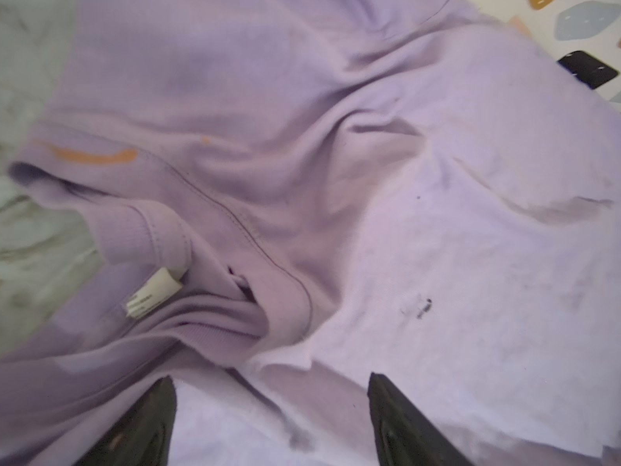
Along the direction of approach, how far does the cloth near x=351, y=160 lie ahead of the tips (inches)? 4.1
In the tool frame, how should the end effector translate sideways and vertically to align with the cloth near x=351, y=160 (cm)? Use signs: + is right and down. (5.1, -5.8)
